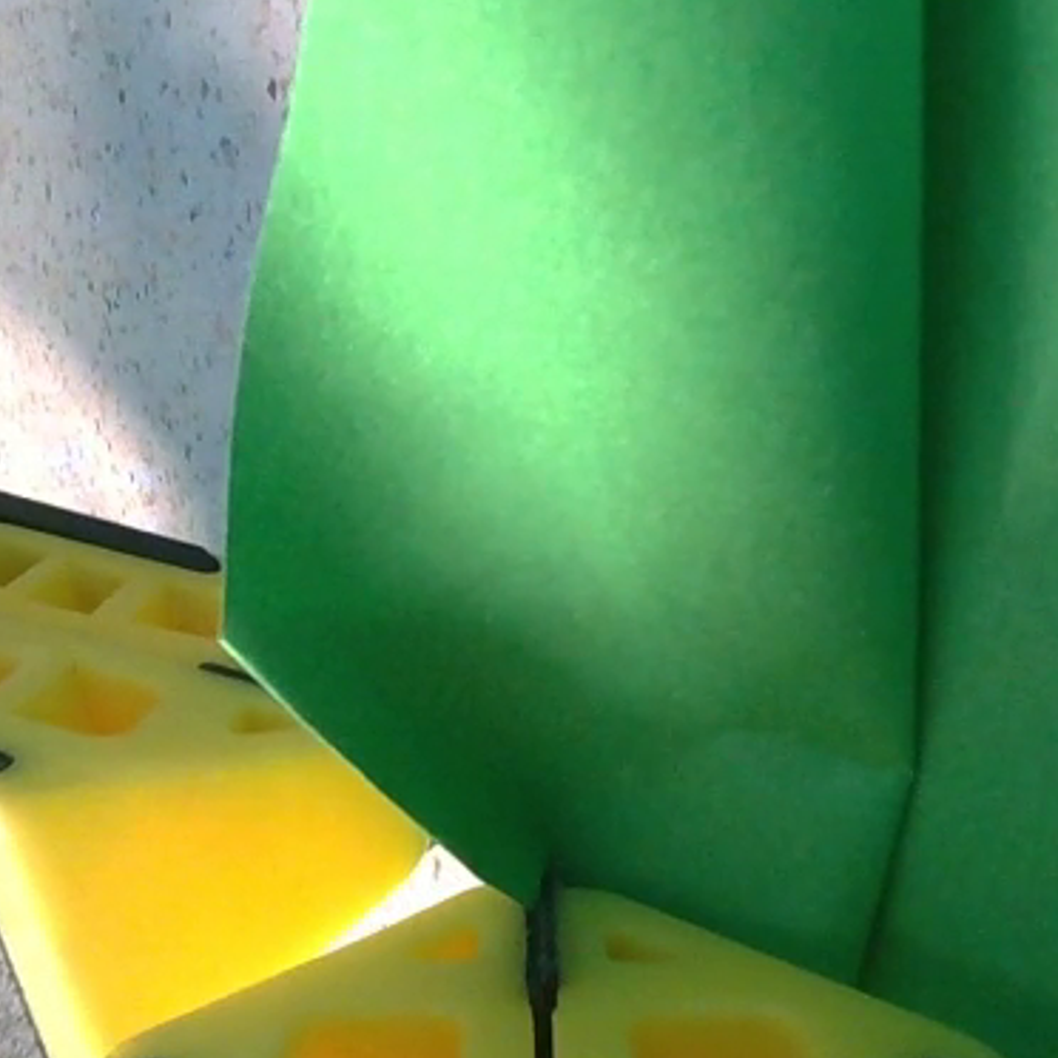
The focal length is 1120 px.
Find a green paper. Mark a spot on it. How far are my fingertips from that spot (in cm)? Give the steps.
Where the fingertips would meet: pixel (544, 945), depth ≈ 9.3 cm
Green paper: pixel (575, 442), depth ≈ 7.2 cm
Ahead = object depth − fingertip depth = 7.2 − 9.3 = -2.1 cm
Right of the fingertips ≈ 0.2 cm
Down from the fingertips ≈ -4.0 cm
Straight-line distance = √(ahead² + right² + down²) = √((-2.1)² + 0.2² + (-4.0)²) = 4.5 cm
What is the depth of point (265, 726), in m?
0.10
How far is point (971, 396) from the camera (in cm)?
6.4
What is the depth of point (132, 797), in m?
0.09
